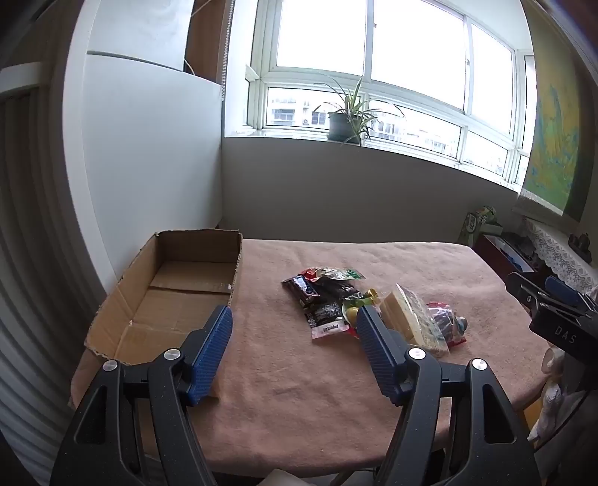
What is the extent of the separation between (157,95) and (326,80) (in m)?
1.283

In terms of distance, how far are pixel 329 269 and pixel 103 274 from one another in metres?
0.352

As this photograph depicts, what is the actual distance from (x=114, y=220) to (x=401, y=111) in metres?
1.710

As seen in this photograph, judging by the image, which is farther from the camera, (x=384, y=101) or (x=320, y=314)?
(x=384, y=101)

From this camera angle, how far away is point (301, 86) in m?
1.242

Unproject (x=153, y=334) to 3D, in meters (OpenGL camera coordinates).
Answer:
(-0.188, -0.115, -0.250)

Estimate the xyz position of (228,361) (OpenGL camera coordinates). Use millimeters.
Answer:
(-79, -135, -244)

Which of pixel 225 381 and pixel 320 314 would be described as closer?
pixel 225 381

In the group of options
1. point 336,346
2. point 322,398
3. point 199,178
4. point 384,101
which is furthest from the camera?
point 384,101

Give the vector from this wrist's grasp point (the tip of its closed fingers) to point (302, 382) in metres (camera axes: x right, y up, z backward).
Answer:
(0.010, -0.116, -0.097)

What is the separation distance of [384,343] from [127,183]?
0.408 meters

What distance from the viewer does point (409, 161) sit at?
0.767 meters

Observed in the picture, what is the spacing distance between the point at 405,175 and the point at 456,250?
0.418m

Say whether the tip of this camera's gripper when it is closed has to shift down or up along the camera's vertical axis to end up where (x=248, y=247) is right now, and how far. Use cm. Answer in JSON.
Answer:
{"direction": "up", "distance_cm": 3.7}

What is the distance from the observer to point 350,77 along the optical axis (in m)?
1.180

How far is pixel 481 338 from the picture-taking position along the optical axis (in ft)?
0.865

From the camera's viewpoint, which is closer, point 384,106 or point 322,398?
point 322,398

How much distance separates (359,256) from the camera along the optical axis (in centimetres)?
44.9

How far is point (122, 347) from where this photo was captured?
0.717 feet

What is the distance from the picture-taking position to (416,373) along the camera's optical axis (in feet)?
0.214

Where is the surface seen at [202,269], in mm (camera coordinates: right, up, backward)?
(-160, -36, -377)

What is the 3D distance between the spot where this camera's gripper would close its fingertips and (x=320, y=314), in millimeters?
191

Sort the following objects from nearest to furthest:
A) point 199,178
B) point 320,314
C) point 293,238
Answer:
point 320,314
point 199,178
point 293,238

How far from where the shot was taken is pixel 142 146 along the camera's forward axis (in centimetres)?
31.9

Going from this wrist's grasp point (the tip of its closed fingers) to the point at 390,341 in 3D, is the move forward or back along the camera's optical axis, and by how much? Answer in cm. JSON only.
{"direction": "back", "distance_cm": 4.8}

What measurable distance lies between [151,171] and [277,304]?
1.136ft

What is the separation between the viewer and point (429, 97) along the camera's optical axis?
47.49 inches
